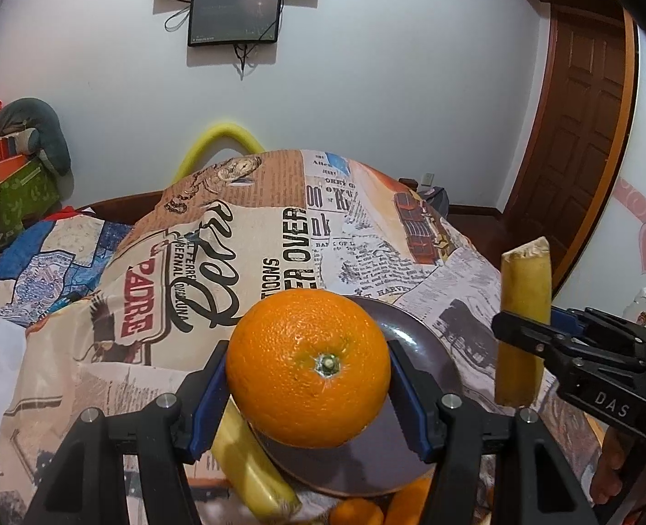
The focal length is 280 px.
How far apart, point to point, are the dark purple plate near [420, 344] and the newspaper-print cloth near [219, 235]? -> 32.0 cm
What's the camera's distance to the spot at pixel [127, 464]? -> 12.8 cm
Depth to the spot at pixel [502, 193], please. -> 197.5 cm
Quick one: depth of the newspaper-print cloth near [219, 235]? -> 40.8 cm
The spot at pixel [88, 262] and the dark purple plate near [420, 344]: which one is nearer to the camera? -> The dark purple plate near [420, 344]
